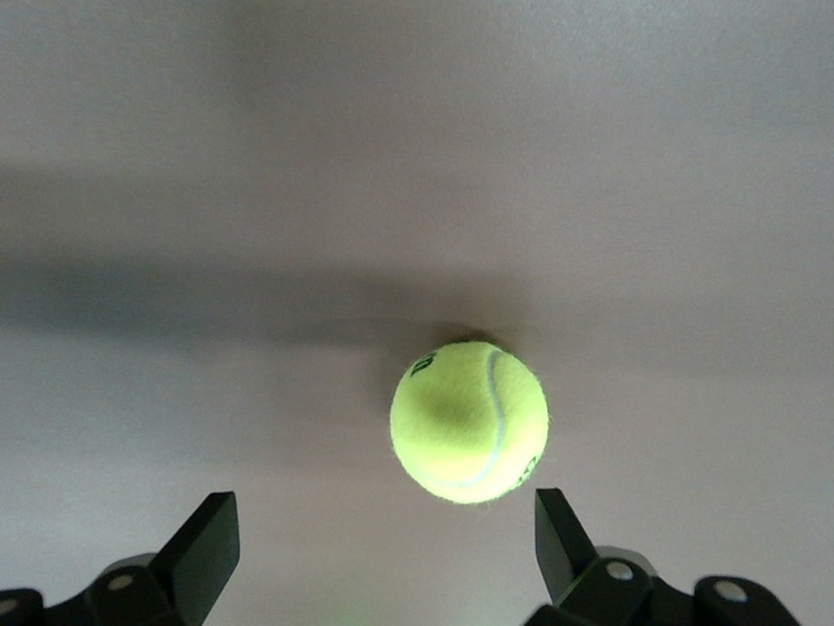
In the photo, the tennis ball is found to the right of the gripper.
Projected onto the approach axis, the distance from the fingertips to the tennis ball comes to 25 mm.
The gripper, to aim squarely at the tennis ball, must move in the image up.
